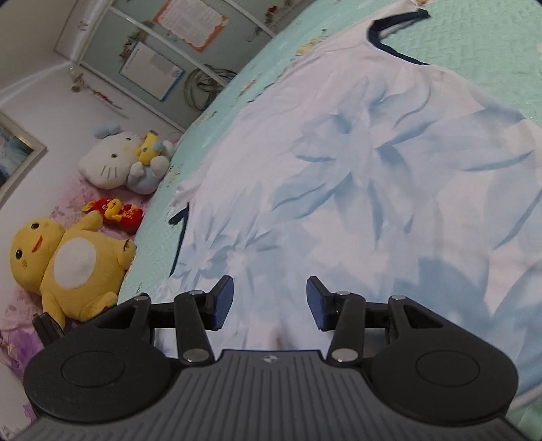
Operator: Along the viewing direction, how far away is point (442, 266)?
Robot: Roughly 0.1 metres.
Operator: What's the range from the camera to point (88, 126)?
Robot: About 1.5 metres.
Operator: Which of these two is further from the camera: point (260, 7), point (180, 99)?
Robot: Looks like point (180, 99).
Operator: By what amount is point (197, 75) deeper than point (370, 226)?
Robot: 1.9 metres behind.
